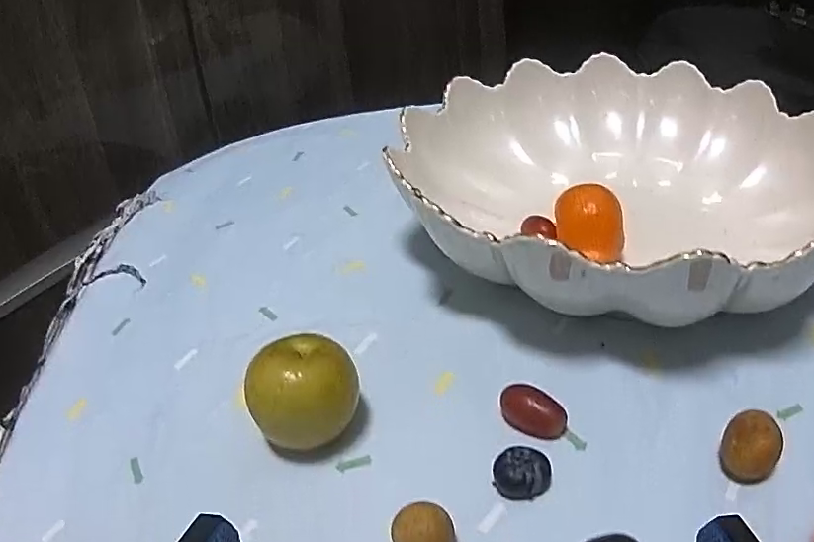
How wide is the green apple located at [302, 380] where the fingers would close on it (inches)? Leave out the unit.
1.8
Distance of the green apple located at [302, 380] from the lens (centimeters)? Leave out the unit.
22.7
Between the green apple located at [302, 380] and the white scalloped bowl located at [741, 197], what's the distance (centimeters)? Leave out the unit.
30.7
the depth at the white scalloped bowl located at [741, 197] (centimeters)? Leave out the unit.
36.7
